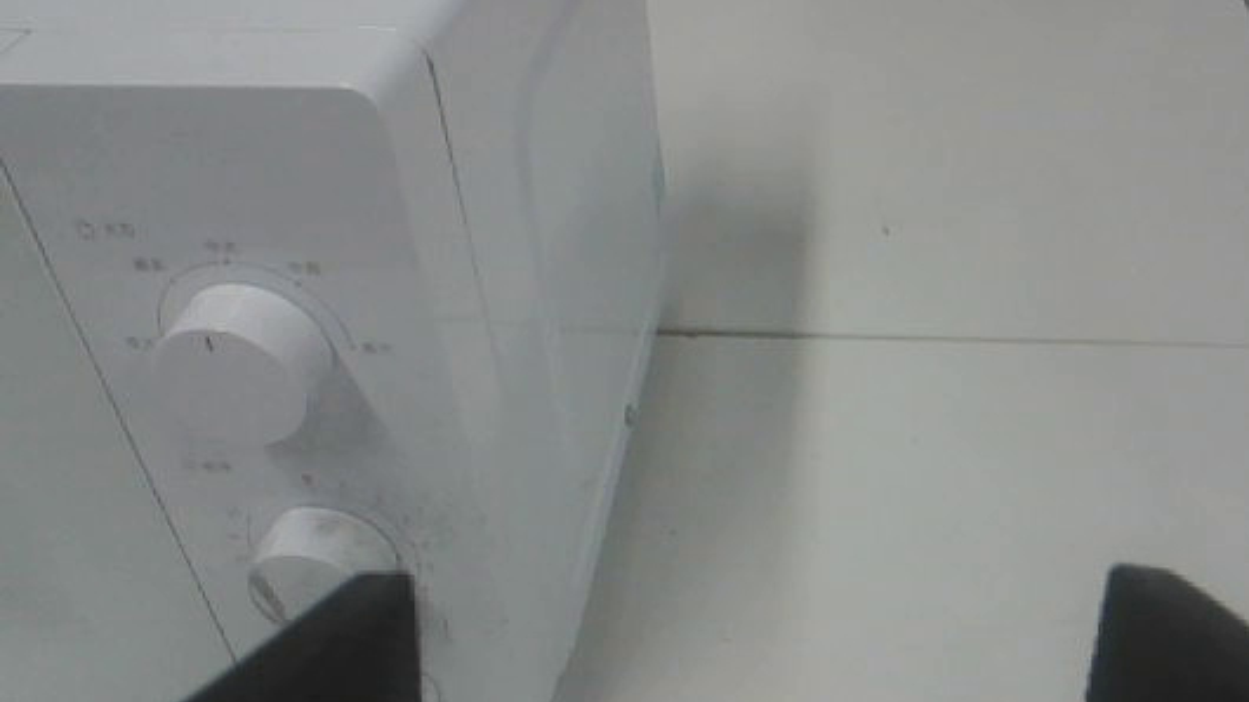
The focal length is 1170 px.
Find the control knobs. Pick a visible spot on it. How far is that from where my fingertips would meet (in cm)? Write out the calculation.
Where the fingertips would meet: pixel (754, 654), depth ≈ 12.0 cm
Control knobs: pixel (225, 345), depth ≈ 27.5 cm
Forward = object depth − fingertip depth = 27.5 − 12.0 = 15.5 cm
Right of the fingertips ≈ -12.3 cm
Down from the fingertips ≈ -3.2 cm
Straight-line distance = √(forward² + right² + down²) = √(15.5² + (-12.3)² + (-3.2)²) = 20.0 cm
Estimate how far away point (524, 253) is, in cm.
36.0
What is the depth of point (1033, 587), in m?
0.466
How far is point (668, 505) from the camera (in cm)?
50.8
